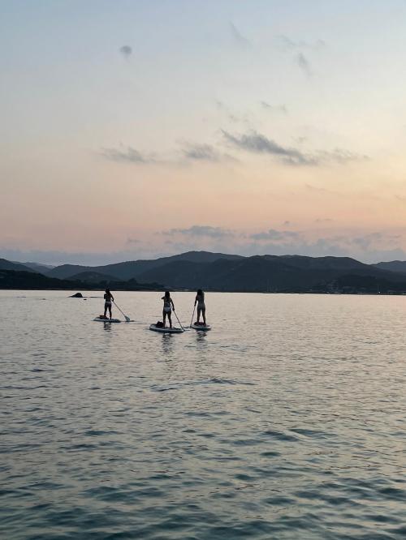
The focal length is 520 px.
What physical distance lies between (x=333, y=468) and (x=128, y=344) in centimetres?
3114

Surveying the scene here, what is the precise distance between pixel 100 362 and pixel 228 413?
48.6 ft

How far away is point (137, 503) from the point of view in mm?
10883

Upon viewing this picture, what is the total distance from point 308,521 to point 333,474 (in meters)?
2.86

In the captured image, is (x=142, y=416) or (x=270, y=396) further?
(x=270, y=396)

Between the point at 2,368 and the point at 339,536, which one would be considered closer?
the point at 339,536

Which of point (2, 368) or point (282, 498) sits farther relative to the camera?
point (2, 368)

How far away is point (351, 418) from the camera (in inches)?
720

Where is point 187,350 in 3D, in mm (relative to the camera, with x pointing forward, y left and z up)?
(38875, 1114, -5992)

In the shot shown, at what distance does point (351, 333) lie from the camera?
2430 inches

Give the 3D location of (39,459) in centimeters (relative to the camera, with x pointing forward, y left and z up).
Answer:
(1345, 420, -487)

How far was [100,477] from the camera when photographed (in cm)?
1227

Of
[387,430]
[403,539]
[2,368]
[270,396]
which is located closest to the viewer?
[403,539]

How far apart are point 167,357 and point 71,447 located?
20.0 metres

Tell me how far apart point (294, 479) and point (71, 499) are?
5135mm

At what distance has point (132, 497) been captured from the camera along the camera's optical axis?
441 inches

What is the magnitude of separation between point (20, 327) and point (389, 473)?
2037 inches

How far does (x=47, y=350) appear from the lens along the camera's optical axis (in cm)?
3741

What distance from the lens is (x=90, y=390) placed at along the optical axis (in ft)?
74.1

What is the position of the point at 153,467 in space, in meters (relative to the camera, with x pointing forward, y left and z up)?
(13.09, 1.25, -4.94)

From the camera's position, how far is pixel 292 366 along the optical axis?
104ft

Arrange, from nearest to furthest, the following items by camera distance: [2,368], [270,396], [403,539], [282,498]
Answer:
[403,539] → [282,498] → [270,396] → [2,368]

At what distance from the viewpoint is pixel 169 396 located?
71.5 feet
